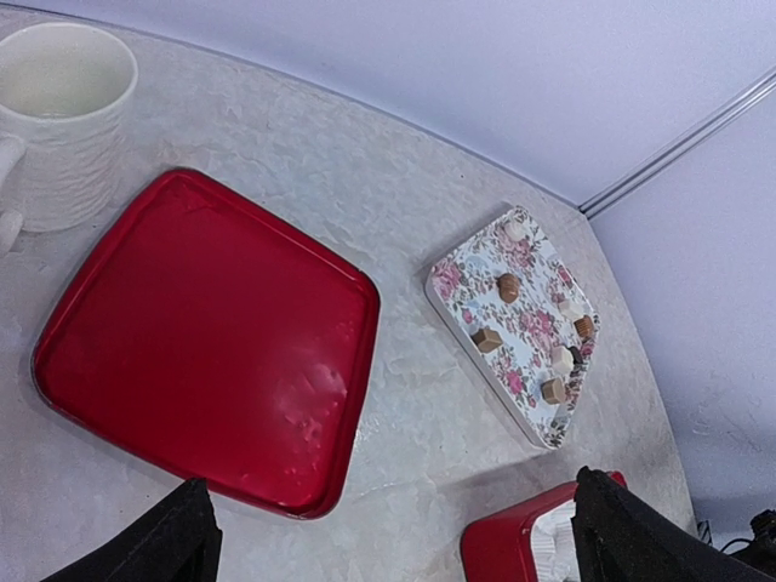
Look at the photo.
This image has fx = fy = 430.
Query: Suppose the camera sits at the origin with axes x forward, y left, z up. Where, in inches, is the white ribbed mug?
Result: [7.3, 7.6, 5.1]
